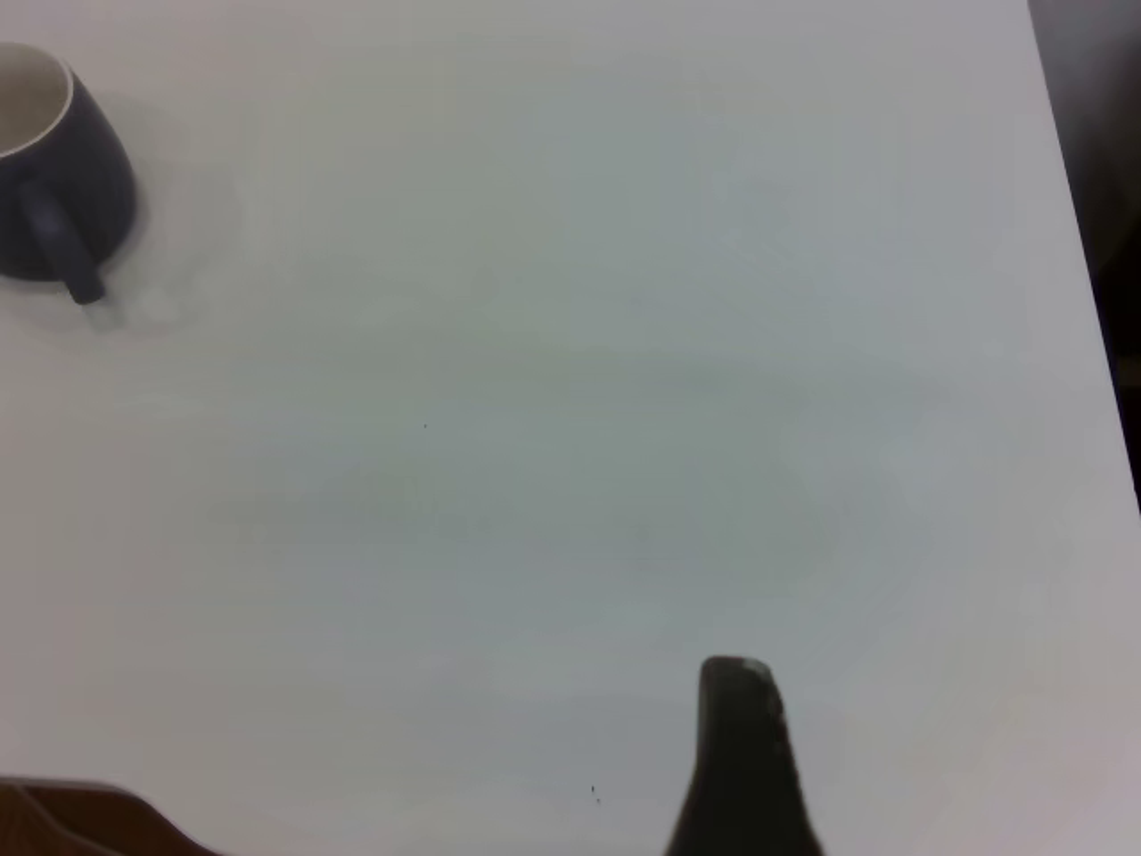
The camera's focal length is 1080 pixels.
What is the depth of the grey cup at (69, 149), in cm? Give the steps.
True size ~ 10.5 cm
Endpoints: (69, 68), (69, 291)
Size in the image = 291 - 68 = 223 px
Depth = focal length * true size / size in the image = 1080 * 10.5 / 223 = 50.9 cm
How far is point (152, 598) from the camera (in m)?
0.49
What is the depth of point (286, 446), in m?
0.53
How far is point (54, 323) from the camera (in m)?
0.56
